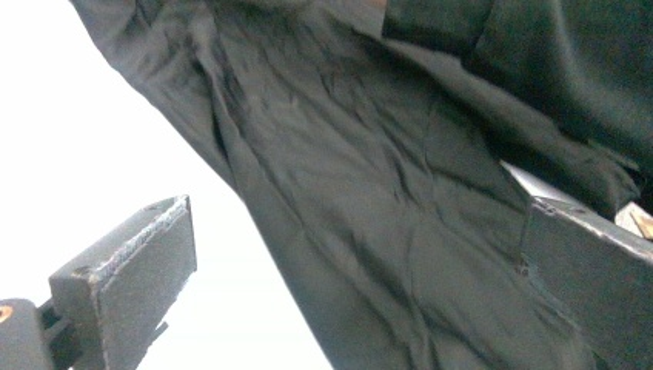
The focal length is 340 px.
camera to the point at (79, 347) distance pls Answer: approximately 5.1 cm
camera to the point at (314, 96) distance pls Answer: approximately 22.0 cm
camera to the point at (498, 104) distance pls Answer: approximately 28.7 cm
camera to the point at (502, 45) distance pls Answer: approximately 19.2 cm
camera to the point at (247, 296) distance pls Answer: approximately 13.2 cm
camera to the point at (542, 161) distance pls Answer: approximately 25.5 cm
